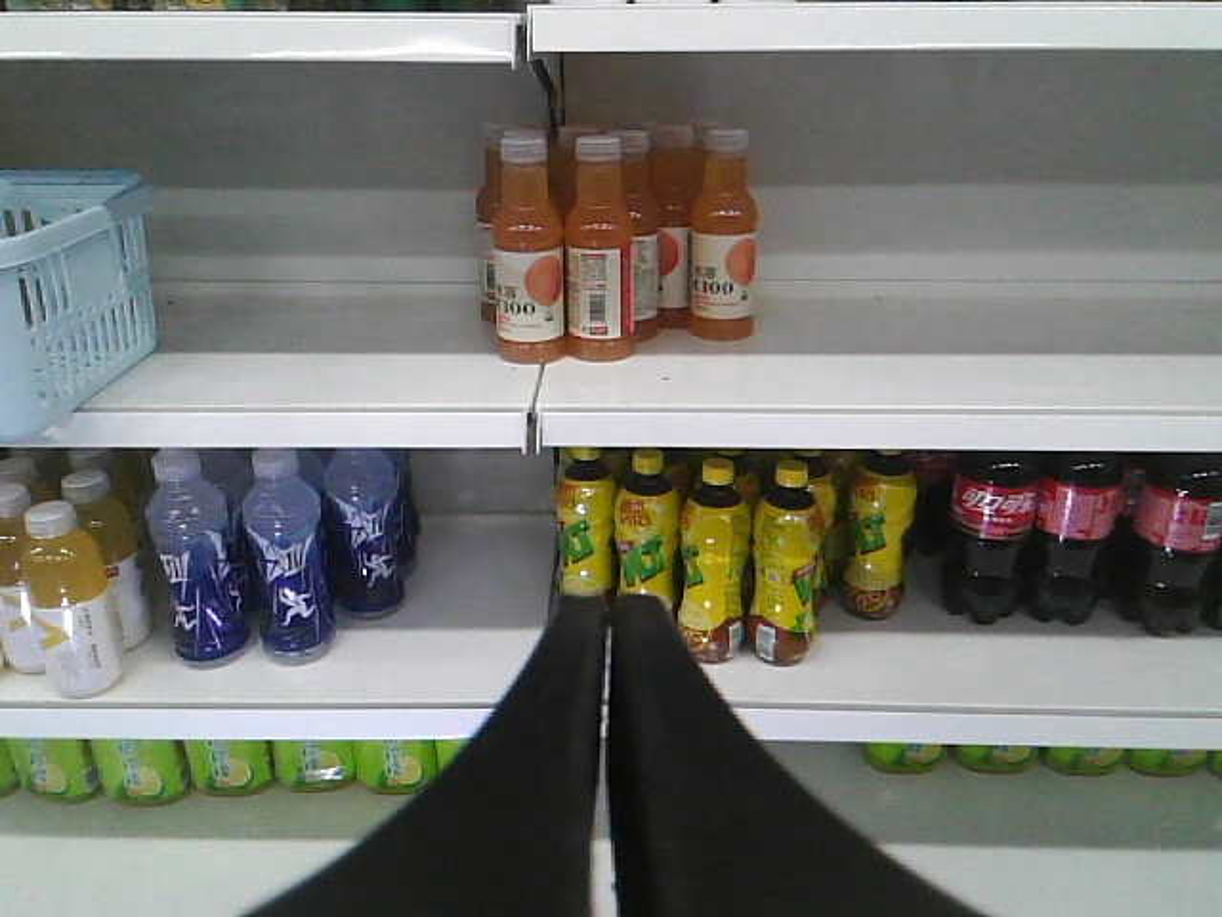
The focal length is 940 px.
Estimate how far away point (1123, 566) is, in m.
0.990
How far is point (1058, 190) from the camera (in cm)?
102.8
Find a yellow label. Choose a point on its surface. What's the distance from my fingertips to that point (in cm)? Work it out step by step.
Where the fingertips would meet: at (607, 665), depth ≈ 12.0 cm
Yellow label: at (583, 501), depth ≈ 93.8 cm
Ahead = object depth - fingertip depth = 93.8 - 12.0 = 81.8 cm
Right of the fingertips ≈ -2.3 cm
Down from the fingertips ≈ 4.2 cm
Straight-line distance = √(ahead² + right² + down²) = √(81.8² + (-2.3)² + 4.2²) = 81.9 cm
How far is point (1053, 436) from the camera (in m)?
0.766
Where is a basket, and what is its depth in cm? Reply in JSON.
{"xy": [79, 325], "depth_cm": 75.1}
